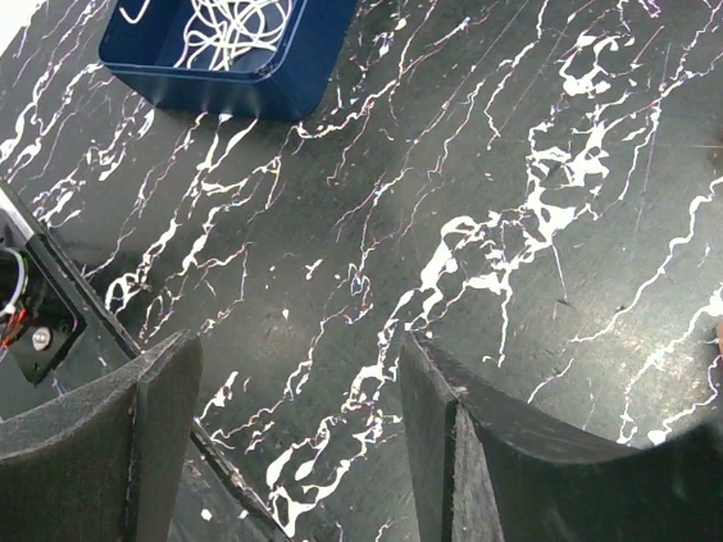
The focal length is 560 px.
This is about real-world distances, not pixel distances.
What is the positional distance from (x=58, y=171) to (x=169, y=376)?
0.47m

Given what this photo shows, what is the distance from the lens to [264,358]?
1.195 ft

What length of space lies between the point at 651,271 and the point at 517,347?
7.7 centimetres

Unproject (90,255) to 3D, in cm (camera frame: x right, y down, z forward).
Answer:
(-23.1, -1.3, 45.8)

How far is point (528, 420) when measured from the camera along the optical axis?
8.5 cm

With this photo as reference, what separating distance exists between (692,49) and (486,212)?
0.14 meters

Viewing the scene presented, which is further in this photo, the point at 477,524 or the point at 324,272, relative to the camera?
the point at 324,272

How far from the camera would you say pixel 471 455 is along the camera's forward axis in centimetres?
7.9

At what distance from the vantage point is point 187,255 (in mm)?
414

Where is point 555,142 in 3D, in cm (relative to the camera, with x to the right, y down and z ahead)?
(11.2, -7.4, 33.0)

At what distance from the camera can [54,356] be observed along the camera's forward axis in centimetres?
43.6

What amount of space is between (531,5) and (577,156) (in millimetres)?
112

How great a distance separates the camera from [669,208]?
29.7 cm

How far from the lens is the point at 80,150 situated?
500mm

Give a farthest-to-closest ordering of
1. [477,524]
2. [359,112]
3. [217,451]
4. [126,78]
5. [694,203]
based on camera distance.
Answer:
[126,78], [359,112], [217,451], [694,203], [477,524]

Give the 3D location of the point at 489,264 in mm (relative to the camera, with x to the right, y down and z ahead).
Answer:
(72, -4, 325)

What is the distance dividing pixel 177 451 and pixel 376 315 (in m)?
0.23

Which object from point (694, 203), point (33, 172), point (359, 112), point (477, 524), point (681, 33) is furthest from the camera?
point (33, 172)

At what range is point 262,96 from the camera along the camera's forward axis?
38.5cm

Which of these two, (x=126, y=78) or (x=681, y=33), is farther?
(x=126, y=78)

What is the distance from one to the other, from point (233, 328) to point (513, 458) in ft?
1.10

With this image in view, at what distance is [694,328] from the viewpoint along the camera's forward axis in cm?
27.8
